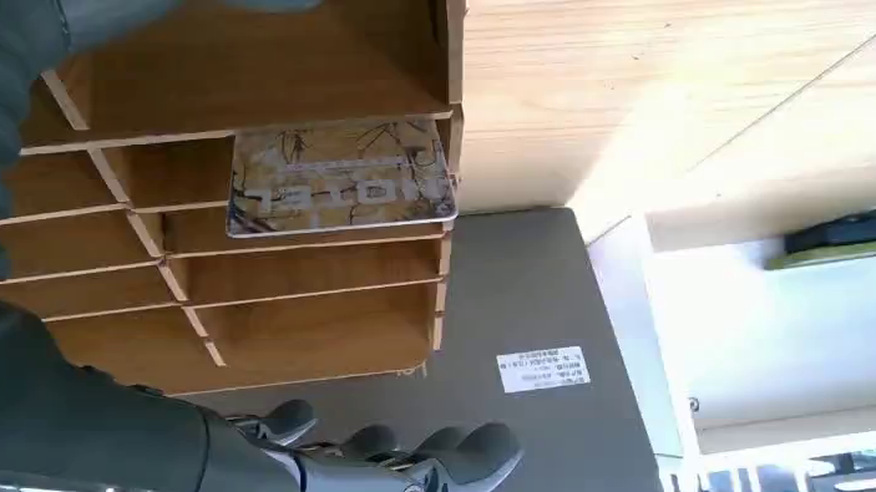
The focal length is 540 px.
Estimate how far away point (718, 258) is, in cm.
69.4
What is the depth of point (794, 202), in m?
0.549
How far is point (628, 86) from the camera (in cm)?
28.5
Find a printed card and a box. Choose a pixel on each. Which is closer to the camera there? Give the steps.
Printed card: pixel (343, 181), depth ≈ 12.8 cm
Box: pixel (259, 293), depth ≈ 20.0 cm
Comparison: 12.8 < 20.0
Closer to the camera: printed card
